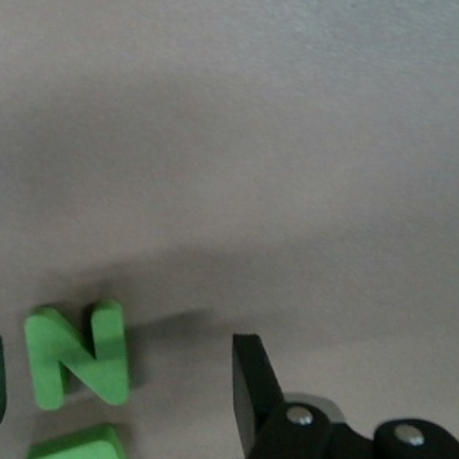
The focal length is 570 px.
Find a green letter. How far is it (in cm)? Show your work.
Pixel: (57, 348)
Opposite edges: (29, 360), (125, 351)
Span in the image = sqrt((125 - 29)^2 + (360 - 351)^2) = 96 px
Actual span: about 3.0 cm
Distance from the camera = focal length * actual span / span in the image = 570 * 3.0 / 96 = 17.8 cm
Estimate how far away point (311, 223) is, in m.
0.172
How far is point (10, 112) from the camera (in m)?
0.170
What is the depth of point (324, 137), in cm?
16.9
